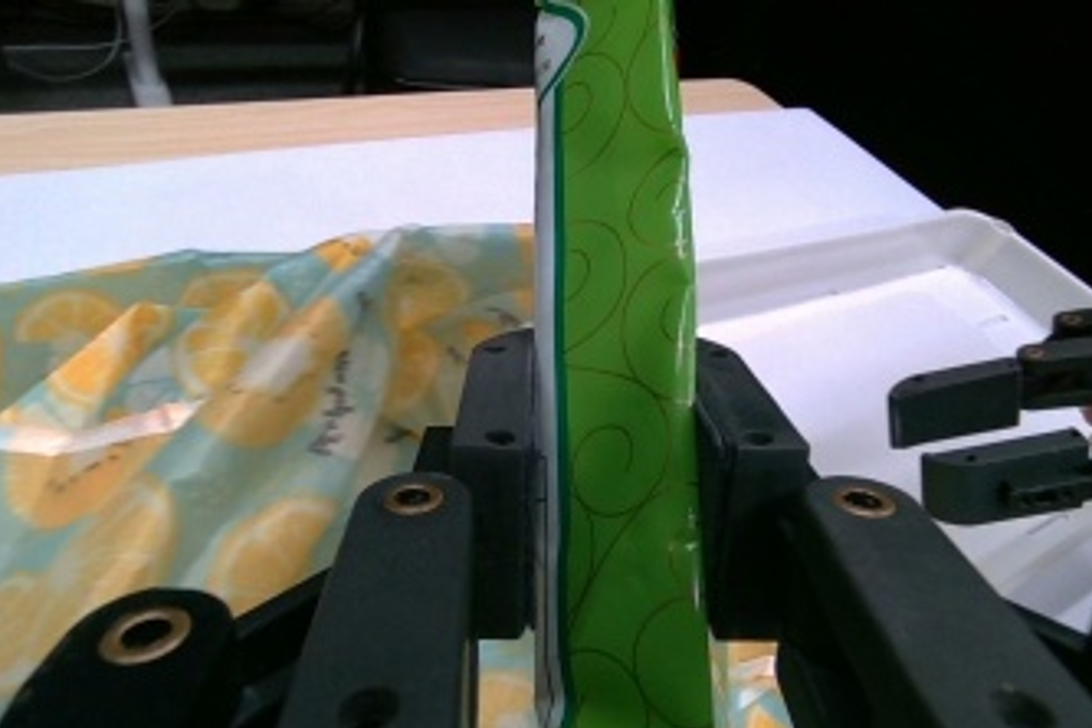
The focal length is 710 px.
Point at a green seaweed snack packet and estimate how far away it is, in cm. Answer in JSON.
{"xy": [624, 631], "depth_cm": 8.3}
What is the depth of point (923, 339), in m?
0.43
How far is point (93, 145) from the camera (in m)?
0.41
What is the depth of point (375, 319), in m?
0.22
